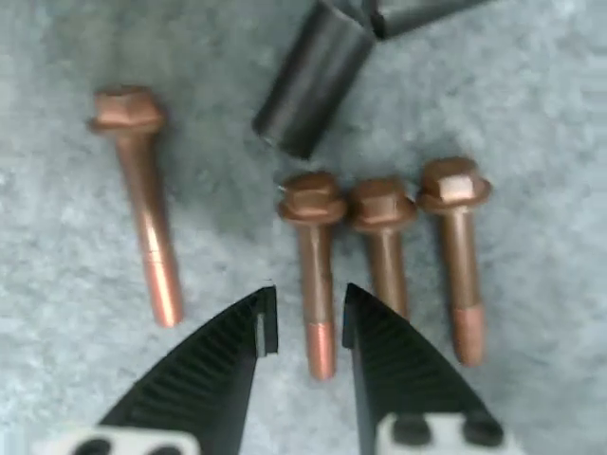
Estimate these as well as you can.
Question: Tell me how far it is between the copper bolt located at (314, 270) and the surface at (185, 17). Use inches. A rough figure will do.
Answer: ~3 in

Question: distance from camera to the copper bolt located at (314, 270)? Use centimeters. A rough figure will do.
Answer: ~13 cm

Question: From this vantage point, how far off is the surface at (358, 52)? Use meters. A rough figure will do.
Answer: ~0.10 m

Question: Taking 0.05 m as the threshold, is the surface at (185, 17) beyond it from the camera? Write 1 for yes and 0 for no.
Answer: 1

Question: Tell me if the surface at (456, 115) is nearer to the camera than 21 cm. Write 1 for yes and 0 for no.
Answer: 1

